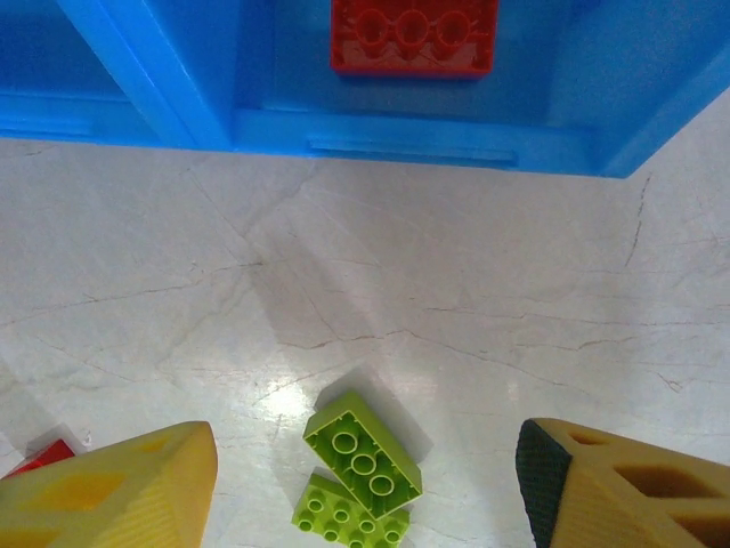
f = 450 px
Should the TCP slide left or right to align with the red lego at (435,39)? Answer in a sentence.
Aligning the TCP with the red lego at (435,39) requires a shift to the right.

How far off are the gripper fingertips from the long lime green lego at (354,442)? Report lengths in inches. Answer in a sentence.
Measured from the fingertips, the long lime green lego at (354,442) is 6.0 inches away.

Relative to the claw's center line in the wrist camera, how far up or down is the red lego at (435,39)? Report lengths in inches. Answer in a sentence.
The vertical component of the red lego at (435,39)'s offset from the gripper axis, in the wrist image, is 3.1 inches up.

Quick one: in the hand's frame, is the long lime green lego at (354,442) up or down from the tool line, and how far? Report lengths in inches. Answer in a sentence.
The TCP, moving up or down in the gripper's own frame to center on the long lime green lego at (354,442), needs to go 4.3 inches down.

